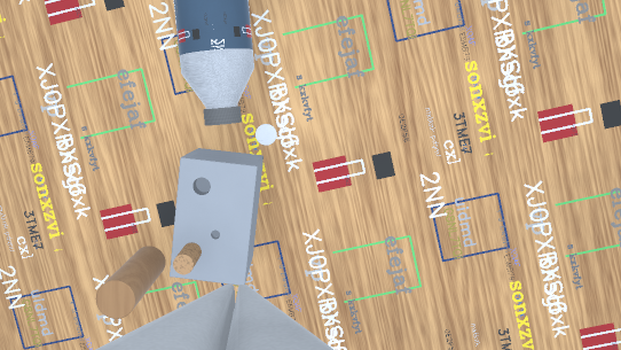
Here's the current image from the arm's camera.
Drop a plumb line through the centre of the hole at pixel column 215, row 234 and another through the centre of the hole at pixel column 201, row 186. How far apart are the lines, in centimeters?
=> 3.8
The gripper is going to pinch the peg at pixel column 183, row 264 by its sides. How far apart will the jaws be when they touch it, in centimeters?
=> 1.4
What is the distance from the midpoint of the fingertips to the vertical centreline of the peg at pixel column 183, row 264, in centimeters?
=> 9.2
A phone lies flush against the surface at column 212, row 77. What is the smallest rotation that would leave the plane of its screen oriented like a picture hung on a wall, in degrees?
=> 59
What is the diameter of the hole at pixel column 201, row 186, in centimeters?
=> 1.3
